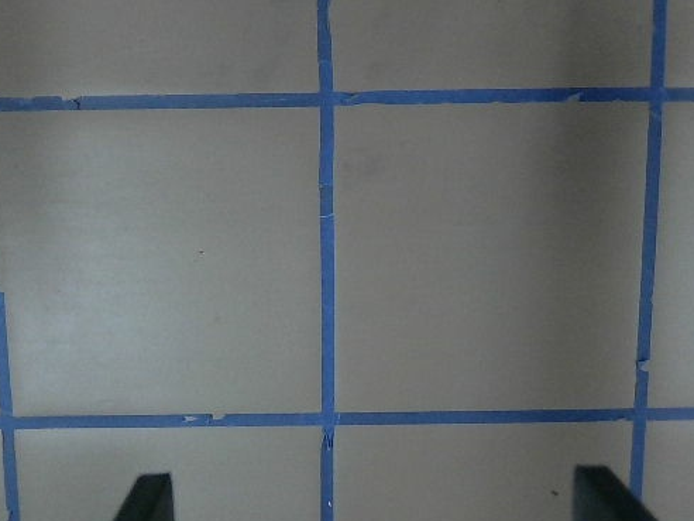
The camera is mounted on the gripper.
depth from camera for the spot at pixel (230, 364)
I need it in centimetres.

49.8 centimetres

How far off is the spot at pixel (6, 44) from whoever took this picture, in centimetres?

45.5 centimetres

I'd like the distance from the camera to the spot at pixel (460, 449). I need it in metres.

0.515 metres

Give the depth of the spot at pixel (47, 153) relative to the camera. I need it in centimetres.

46.8 centimetres

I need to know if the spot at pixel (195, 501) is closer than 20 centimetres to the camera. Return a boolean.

false

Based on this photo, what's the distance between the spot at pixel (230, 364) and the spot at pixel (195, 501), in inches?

4.5 inches

